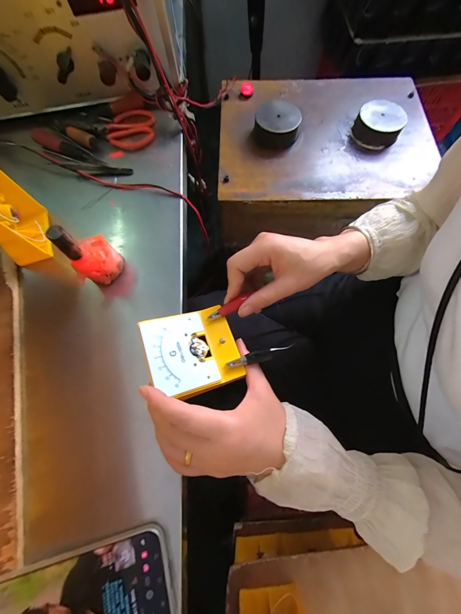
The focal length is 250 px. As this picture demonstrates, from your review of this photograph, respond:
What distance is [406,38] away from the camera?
0.90m

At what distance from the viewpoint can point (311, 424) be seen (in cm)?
24.8

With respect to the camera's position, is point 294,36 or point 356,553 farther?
point 294,36

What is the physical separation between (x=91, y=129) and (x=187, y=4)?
1.490 ft

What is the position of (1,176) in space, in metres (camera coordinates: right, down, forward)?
(-0.261, -0.149, 0.283)

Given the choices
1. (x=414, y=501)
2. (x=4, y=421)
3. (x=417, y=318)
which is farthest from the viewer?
(x=417, y=318)

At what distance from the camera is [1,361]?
275 millimetres

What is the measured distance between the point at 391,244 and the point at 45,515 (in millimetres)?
519

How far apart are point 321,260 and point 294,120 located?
0.41 m

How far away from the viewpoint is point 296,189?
1.619 ft

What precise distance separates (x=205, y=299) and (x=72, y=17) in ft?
1.45

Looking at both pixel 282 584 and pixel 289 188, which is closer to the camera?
pixel 282 584

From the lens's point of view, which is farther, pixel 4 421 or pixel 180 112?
pixel 180 112

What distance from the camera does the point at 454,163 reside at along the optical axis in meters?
0.26

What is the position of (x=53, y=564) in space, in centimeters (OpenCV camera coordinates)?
(-14.8, 21.7, 20.9)

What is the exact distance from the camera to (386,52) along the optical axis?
92.0 centimetres

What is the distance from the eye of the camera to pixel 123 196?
351 millimetres

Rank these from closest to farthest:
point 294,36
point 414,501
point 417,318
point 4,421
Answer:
point 414,501, point 4,421, point 417,318, point 294,36

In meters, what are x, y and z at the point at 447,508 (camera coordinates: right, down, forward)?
(0.190, 0.177, 0.218)

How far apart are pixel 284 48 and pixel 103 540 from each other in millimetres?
1649

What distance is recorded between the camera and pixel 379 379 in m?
0.41

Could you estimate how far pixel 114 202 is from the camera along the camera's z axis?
0.34 m

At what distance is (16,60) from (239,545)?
81.8cm
